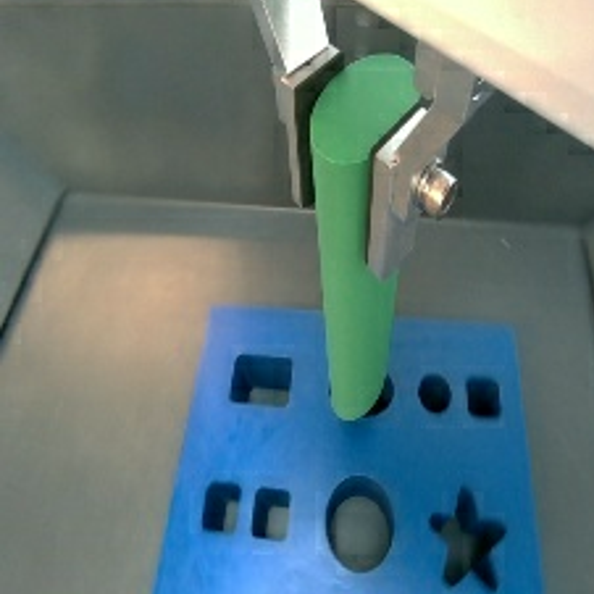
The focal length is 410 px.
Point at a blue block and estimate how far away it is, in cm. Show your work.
Pixel: (264, 442)
Edges: (180, 473), (529, 473)
Span in the image = 529 - 180 = 349 px
Physical span: about 22.8 cm
Distance = focal length * physical span / span in the image = 410 * 22.8 / 349 = 26.8 cm
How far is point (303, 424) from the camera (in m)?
0.281
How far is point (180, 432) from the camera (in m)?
0.334
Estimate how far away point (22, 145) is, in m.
0.413
